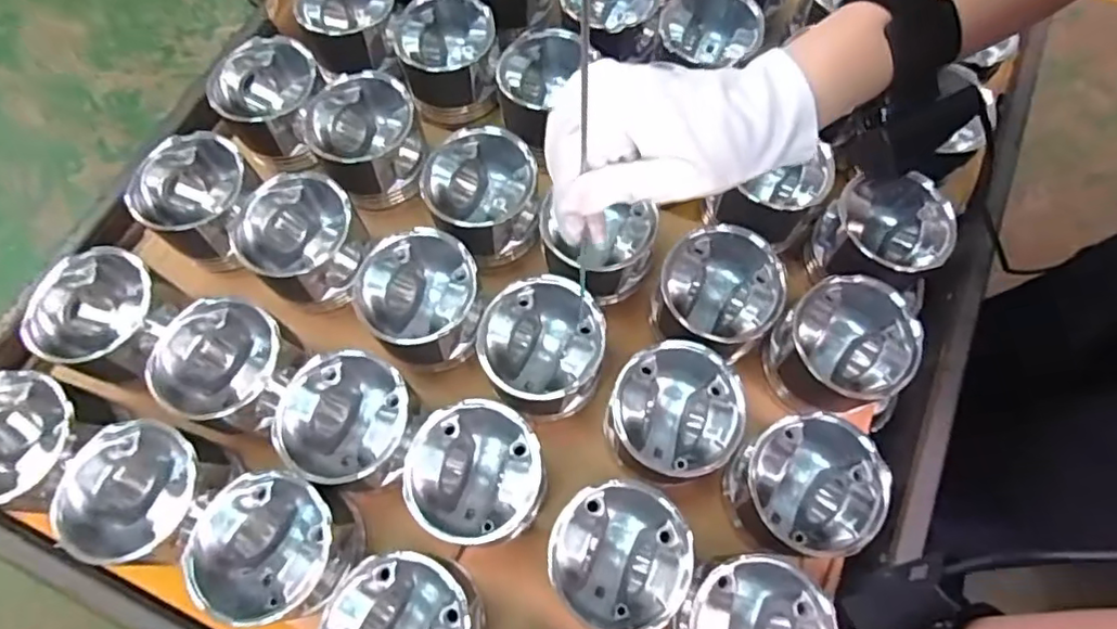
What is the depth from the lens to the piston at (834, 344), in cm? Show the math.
Edges: (763, 350), (922, 349)
True span across the line of sight ≈ 12.6 cm
Span in pixels = √((922 − 763)² + (350 − 349)²) = 159 px
Focal length ≈ 630 px
Distance = focal length × true span / span in pixels = 630 × 12.6 / 159 = 49.9 cm
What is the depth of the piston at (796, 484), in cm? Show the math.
Edges: (722, 484), (892, 484)
True span across the line of sight ≈ 12.6 cm
Span in pixels = 892 − 722 = 170 px
Distance = focal length × true span / span in pixels = 630 × 12.6 / 170 = 46.7 cm
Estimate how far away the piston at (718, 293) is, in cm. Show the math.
Edges: (745, 228), (703, 344)
True span across the line of sight ≈ 9.8 cm
Span in pixels = √((745 − 703)² + (344 − 228)²) = 123 px
Distance = focal length × true span / span in pixels = 630 × 9.8 / 123 = 50.2 cm
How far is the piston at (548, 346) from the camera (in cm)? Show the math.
Edges: (543, 273), (543, 419)
True span across the line of sight ≈ 11.3 cm
Span in pixels = 419 − 273 = 146 px
Distance = focal length × true span / span in pixels = 630 × 11.3 / 146 = 48.8 cm
